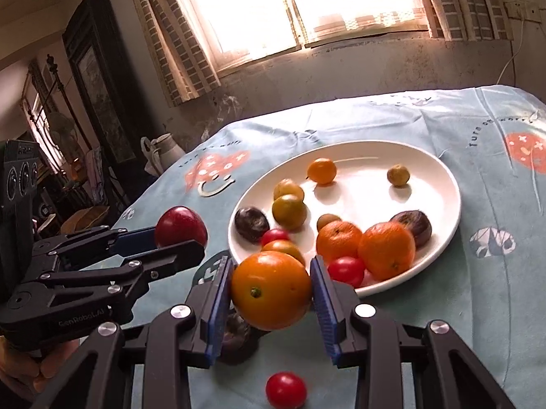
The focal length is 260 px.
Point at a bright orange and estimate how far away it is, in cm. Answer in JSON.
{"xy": [271, 290], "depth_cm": 9.2}
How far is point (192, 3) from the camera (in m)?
0.987
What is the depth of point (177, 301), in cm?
25.3
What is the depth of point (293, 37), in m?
0.896
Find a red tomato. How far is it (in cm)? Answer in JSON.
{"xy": [286, 391], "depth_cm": 13.2}
